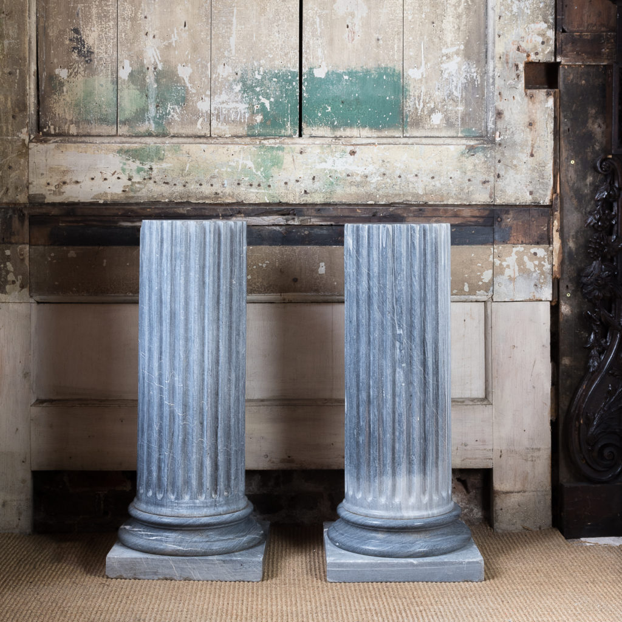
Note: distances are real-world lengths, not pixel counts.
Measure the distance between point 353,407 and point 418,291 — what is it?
485 mm

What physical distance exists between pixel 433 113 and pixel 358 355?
1153 millimetres

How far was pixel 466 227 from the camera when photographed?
2965 millimetres

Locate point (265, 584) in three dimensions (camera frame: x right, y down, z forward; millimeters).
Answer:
(-161, 956, 2443)

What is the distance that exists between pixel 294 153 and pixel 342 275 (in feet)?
1.82

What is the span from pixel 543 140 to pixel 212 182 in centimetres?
142

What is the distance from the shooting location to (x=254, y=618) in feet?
7.18

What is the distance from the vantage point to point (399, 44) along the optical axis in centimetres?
296

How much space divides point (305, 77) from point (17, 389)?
1790 millimetres

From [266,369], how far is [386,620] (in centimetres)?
116

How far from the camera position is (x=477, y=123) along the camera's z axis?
2.99 meters

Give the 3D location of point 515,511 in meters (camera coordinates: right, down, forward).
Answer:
(0.87, 0.85, 2.97)

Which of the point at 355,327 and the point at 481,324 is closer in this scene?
the point at 355,327

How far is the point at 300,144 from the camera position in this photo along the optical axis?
2947mm

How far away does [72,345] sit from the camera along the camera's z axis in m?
2.95

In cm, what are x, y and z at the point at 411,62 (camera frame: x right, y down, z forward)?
(43, -105, 296)

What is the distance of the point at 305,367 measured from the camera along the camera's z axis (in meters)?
2.98

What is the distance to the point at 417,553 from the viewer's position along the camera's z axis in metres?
2.45

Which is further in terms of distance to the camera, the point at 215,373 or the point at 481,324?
the point at 481,324

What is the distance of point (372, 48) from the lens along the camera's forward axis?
9.69 feet
